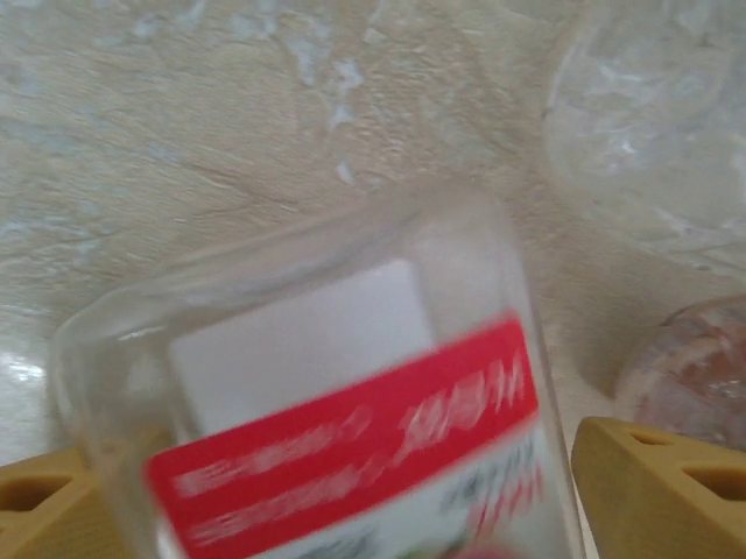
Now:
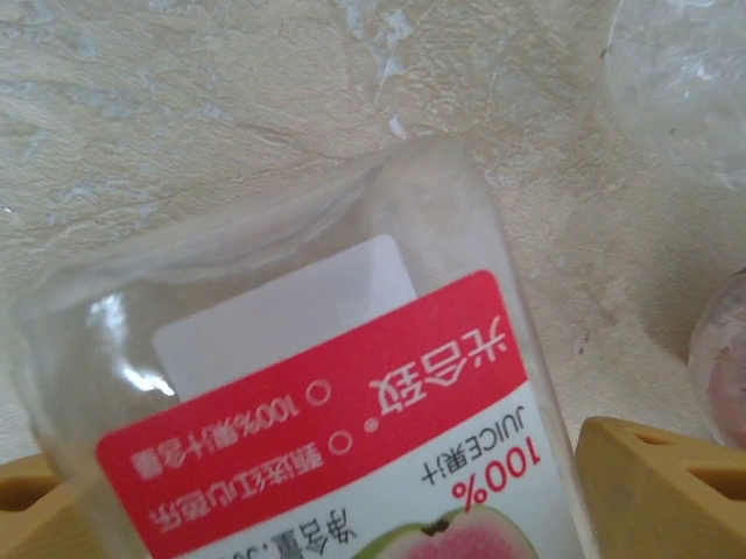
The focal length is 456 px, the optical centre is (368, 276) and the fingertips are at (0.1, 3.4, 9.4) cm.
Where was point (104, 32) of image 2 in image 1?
[46, 67]
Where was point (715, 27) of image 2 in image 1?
[641, 103]
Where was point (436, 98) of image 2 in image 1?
[384, 146]
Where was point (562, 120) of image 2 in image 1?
[506, 171]
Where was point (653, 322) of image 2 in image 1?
[585, 363]
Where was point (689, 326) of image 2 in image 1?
[618, 368]
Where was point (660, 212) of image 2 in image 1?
[595, 261]
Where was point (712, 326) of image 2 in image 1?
[638, 371]
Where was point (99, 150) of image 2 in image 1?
[37, 186]
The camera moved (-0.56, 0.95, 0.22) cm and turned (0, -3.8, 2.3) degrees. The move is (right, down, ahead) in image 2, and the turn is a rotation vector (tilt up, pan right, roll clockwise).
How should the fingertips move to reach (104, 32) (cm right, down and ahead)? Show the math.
Same point in image 1: (46, 67)
Lens distortion: small
Corrected for the turn = (46, 67) rotated by (0, 3.8, -2.3) degrees = (82, 88)
Disparity in y = 88 - 32 = 56 px
Pixels from centre = 88 - 276 = -188 px
Depth = (focal length * move down - pixels from centre * move ahead) / disparity = (456 * 0.95 - (-188) * 0.22) / 56 = (433.2 - (-41.36)) / 56 = 474.56 / 56 = 8.5 cm
Right of the camera = (x - centre x) * depth / focal length = (104 - 368) * 8.5 / 456 = -4.9 cm
Down from the camera = (y - centre y) * depth / focal length = (32 - 276) * 8.5 / 456 = -4.5 cm
Offset = (right, down, depth) - fingertips = (-4.9, -4.5, 8.5) - (0.1, 3.4, 9.4) = (-5.0, -7.9, -0.9) cm
Between the fingers? no
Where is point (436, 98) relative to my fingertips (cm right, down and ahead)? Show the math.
Same point in image 1: (384, 146)
Lens distortion: small
Corrected for the turn = (384, 146) rotated by (0, 3.8, -2.3) degrees = (409, 144)
Disparity in y = 144 - 98 = 46 px
Pixels from centre = 144 - 276 = -132 px
Depth = (focal length * move down - pixels from centre * move ahead) / disparity = (456 * 0.95 - (-132) * 0.22) / 46 = (433.2 - (-29.04)) / 46 = 462.24 / 46 = 10.0 cm
Right of the camera = (x - centre x) * depth / focal length = (436 - 368) * 10.0 / 456 = 1.5 cm
Down from the camera = (y - centre y) * depth / focal length = (98 - 276) * 10.0 / 456 = -3.9 cm
Offset = (right, down, depth) - fingertips = (1.5, -3.9, 10.0) - (0.1, 3.4, 9.4) = (1.4, -7.3, 0.6) cm
Between the fingers? no
